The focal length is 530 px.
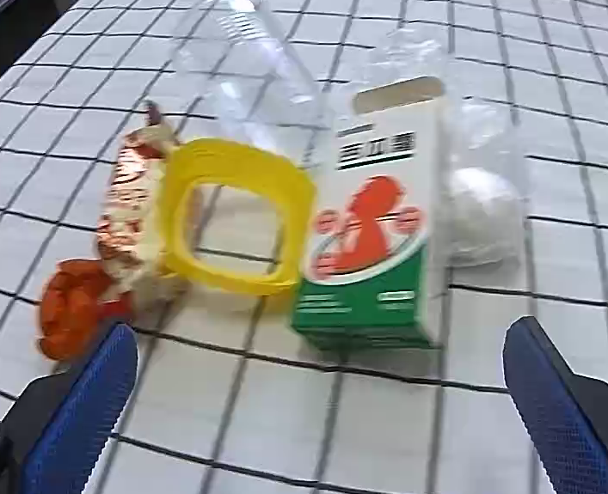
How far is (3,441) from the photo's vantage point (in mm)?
70

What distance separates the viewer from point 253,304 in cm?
22.3

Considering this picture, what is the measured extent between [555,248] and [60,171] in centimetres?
26.9

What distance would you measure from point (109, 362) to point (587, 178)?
0.26 meters

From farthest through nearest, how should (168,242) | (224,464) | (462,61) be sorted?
(462,61), (168,242), (224,464)

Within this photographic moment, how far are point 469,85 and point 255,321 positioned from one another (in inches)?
8.23

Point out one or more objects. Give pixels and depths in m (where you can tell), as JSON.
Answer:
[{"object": "orange scrap", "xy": [73, 306], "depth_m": 0.199}, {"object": "snack wrapper", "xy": [132, 206], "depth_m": 0.220}, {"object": "clear bottle", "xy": [248, 65]}, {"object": "green-and-white carton", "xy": [373, 240], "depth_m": 0.190}, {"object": "yellow plastic ring", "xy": [231, 219]}]

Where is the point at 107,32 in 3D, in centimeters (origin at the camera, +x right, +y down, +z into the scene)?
(-16.1, -17.1, 38.4)

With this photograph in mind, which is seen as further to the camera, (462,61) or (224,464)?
(462,61)

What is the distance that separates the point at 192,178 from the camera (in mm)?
225

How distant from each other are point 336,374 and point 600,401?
0.427ft

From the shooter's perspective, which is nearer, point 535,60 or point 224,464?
point 224,464

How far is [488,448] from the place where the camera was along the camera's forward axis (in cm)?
17.8

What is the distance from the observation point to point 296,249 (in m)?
0.23

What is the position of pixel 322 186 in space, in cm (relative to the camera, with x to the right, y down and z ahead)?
(0.8, -2.5, 21.6)

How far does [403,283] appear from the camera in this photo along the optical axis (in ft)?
0.58

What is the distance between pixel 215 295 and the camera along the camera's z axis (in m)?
0.23

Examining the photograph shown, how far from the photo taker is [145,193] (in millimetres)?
226
